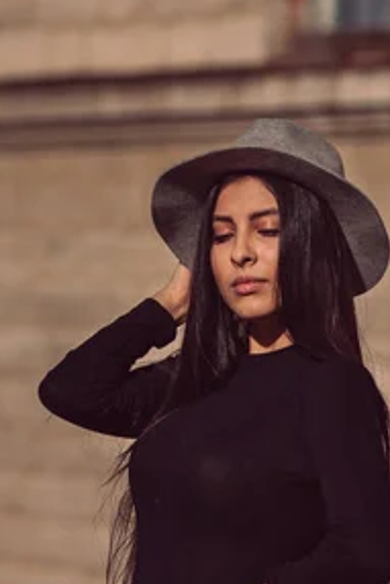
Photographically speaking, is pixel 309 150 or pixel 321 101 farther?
pixel 321 101

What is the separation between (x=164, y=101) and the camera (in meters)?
10.4

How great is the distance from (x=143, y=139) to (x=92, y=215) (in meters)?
0.43

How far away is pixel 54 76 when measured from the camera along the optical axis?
10.7 meters

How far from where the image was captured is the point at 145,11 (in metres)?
10.5

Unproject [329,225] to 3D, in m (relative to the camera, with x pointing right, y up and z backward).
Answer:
(0.21, 0.10, -3.65)

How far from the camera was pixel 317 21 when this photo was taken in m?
10.3

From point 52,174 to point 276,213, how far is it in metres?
7.18

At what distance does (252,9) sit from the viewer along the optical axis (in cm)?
1022

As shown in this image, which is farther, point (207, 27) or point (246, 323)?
point (207, 27)

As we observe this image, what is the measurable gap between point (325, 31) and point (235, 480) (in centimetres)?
695

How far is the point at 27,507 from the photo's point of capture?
10.7 m

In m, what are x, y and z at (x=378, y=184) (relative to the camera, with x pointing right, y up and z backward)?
(0.77, 0.45, -9.85)

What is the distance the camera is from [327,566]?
3.41 meters

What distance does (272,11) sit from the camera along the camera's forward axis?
33.6 ft

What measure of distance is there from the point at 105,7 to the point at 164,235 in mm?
6672

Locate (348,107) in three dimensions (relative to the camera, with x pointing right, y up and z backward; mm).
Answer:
(648, 782, -9926)

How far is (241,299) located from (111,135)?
23.0 feet

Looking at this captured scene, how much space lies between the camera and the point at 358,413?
3458 millimetres

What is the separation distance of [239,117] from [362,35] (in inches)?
25.5
